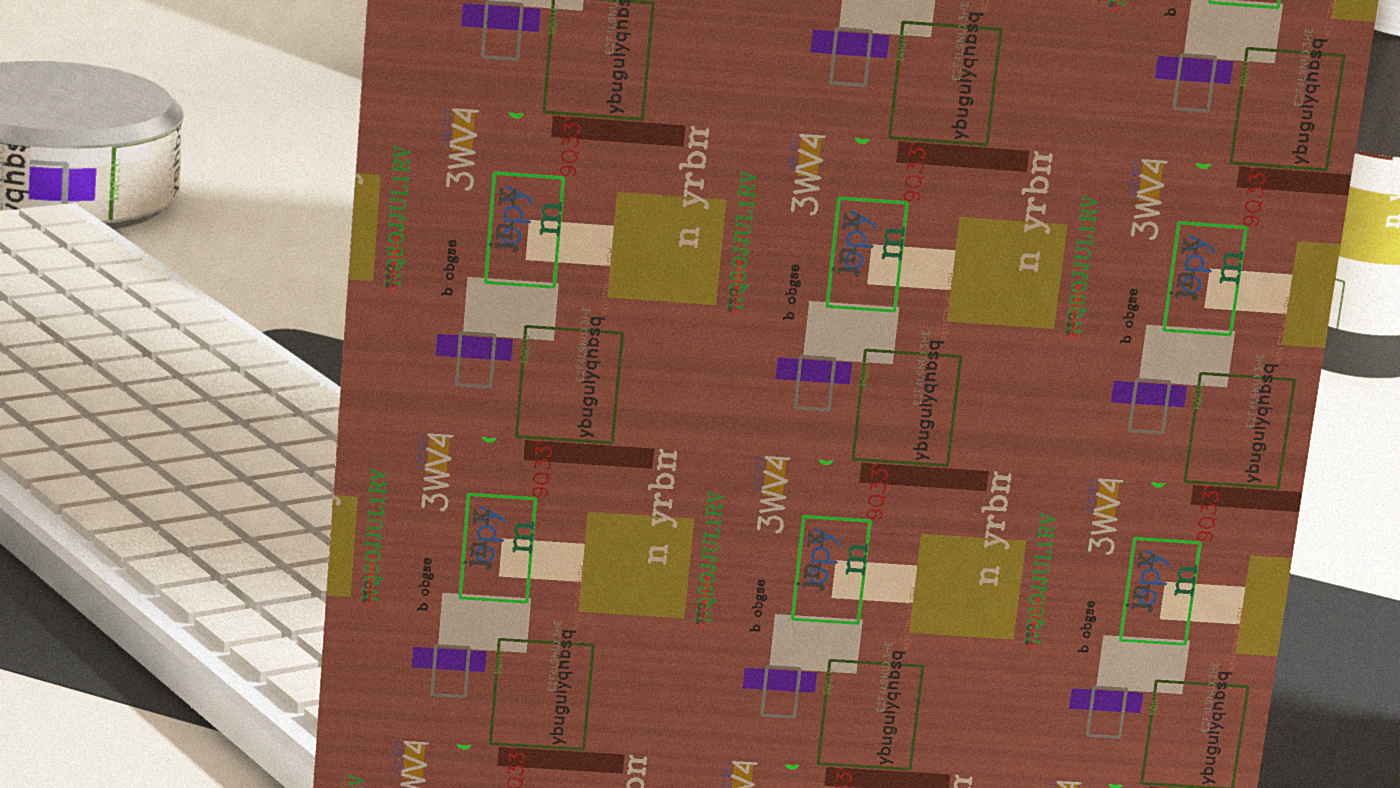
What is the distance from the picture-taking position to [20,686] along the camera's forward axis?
3.511 ft

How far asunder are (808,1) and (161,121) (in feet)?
2.03

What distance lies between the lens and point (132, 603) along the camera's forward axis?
3.571 ft

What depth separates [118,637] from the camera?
109.3cm

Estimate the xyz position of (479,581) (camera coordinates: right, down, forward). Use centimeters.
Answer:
(-4.4, 3.8, 86.0)

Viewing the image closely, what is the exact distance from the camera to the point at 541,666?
86.7 cm

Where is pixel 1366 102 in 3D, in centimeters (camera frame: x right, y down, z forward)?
(21.1, -9.2, 135.6)

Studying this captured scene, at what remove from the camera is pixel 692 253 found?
2.748ft

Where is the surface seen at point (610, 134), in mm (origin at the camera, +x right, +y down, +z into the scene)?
(-17, -50, 828)

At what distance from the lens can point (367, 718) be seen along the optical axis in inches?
34.21

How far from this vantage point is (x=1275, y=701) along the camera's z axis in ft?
3.72

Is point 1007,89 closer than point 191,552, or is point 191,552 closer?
point 1007,89

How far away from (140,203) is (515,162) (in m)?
0.59

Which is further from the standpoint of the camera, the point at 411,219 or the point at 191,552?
the point at 191,552

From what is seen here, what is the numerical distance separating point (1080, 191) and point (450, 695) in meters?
0.16

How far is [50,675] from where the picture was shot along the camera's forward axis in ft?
3.53

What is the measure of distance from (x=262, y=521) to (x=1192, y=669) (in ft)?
1.12

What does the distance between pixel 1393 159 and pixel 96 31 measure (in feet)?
1.71

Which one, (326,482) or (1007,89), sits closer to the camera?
(1007,89)

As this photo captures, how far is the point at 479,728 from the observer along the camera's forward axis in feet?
2.86

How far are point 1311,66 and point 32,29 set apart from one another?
2.838 feet
